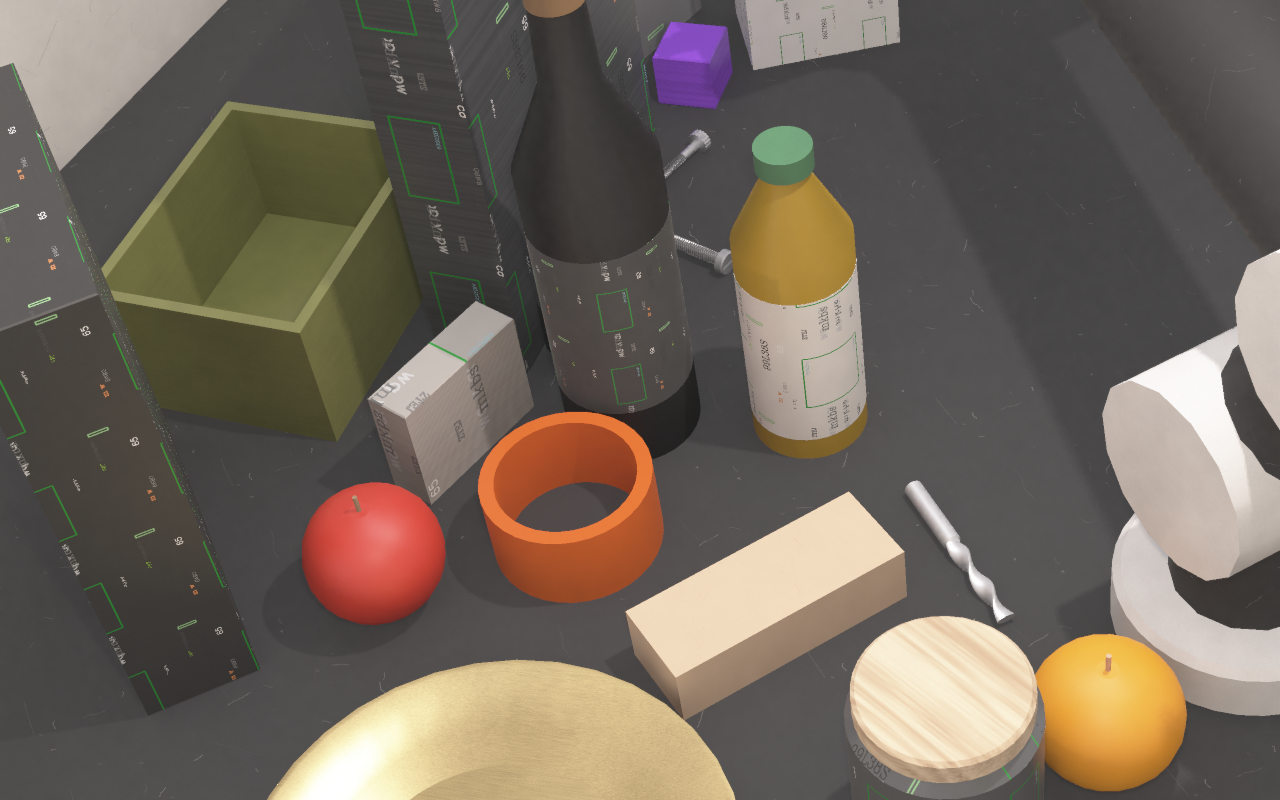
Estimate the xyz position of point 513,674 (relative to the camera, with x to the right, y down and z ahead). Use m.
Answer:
(-0.063, 0.137, 1.041)

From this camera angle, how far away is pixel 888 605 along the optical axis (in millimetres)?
1063

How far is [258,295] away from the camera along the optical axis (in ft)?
4.227

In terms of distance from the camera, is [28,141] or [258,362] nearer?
[28,141]

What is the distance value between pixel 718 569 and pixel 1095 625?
18.9 centimetres

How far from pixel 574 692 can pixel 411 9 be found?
34.7 centimetres

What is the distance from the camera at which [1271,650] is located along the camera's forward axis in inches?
38.34

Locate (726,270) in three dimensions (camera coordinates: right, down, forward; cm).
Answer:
(5.2, -7.7, 124.7)

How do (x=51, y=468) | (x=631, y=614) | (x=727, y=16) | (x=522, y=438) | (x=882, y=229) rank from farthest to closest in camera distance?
(x=727, y=16) → (x=882, y=229) → (x=522, y=438) → (x=631, y=614) → (x=51, y=468)

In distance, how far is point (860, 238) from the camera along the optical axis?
1.258 meters

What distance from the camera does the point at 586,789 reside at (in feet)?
3.302

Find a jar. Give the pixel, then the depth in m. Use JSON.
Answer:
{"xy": [944, 716], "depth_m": 0.889}

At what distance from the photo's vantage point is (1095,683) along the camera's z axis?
0.937 meters

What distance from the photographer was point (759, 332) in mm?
1083

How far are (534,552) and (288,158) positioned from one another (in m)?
0.362

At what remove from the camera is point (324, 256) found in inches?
51.41

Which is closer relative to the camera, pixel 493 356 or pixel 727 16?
pixel 493 356

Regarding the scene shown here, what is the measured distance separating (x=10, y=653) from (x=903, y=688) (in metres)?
0.500
